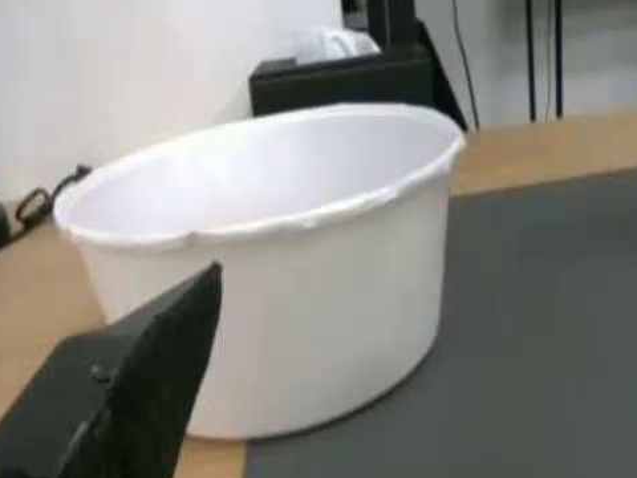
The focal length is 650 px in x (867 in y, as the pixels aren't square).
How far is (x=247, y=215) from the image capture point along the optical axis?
49.3cm

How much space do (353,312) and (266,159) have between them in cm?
20.2

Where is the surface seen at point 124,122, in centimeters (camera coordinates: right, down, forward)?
(-24.1, -10.9, 87.2)

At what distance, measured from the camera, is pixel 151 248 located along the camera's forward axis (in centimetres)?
29.6

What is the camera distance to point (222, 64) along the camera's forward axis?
85.2 centimetres

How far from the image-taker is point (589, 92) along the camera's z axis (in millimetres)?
3061

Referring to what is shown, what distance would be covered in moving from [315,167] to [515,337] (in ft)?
0.60

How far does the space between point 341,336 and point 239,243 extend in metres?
0.06

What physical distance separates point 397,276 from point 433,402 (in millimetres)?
56

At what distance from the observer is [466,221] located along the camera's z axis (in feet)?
1.80

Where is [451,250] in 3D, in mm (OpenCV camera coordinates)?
(106, 6, 504)

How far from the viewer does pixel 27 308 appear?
55.4cm

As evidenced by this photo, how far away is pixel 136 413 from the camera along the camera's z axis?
9.7 cm

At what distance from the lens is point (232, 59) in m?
0.85

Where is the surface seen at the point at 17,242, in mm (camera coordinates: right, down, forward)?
(-306, 4, 720)

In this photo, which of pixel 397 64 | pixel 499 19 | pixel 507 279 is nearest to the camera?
pixel 507 279

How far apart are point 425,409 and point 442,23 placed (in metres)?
2.81

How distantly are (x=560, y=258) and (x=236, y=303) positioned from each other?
26.4cm

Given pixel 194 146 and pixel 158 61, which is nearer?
pixel 194 146

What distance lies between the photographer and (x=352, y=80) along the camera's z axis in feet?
2.38

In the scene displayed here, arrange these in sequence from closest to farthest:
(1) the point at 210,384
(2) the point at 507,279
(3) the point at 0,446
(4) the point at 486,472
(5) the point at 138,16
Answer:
1. (3) the point at 0,446
2. (4) the point at 486,472
3. (1) the point at 210,384
4. (2) the point at 507,279
5. (5) the point at 138,16

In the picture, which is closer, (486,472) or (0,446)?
(0,446)

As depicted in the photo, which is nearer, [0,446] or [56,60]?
[0,446]
